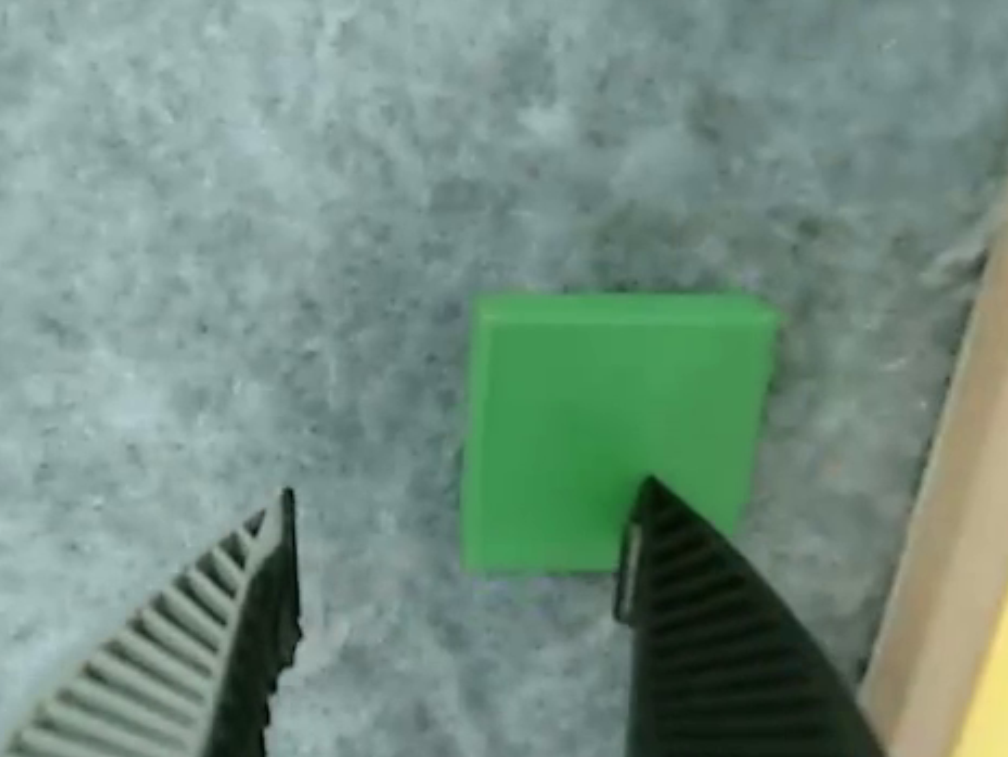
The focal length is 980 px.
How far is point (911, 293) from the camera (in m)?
0.124
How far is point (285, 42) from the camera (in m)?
0.109
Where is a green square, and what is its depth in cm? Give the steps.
Pixel: (599, 389)
Edges: (469, 433), (757, 433)
Span in the image = 757 - 469 = 288 px
Real span ≈ 3.5 cm
Depth = focal length * real span / span in the image = 980 * 3.5 / 288 = 11.9 cm
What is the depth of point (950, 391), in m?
0.128
